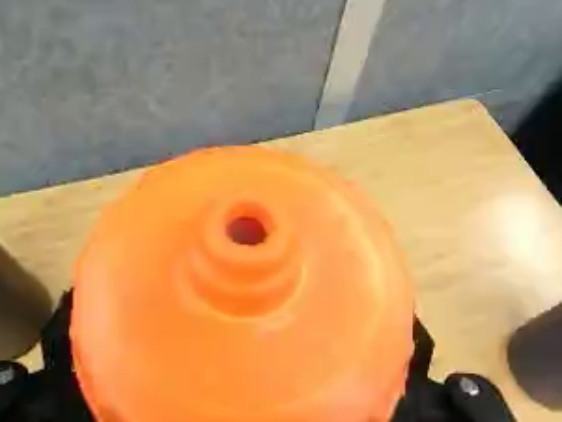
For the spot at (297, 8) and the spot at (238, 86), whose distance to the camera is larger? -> The spot at (238, 86).
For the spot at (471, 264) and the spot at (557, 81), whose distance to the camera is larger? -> The spot at (557, 81).
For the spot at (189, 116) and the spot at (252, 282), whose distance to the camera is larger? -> The spot at (189, 116).
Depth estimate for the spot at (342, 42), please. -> Approx. 44.4 cm.
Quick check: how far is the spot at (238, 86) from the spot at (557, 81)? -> Approx. 48.5 cm.
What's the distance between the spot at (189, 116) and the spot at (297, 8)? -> Approx. 15.7 cm.
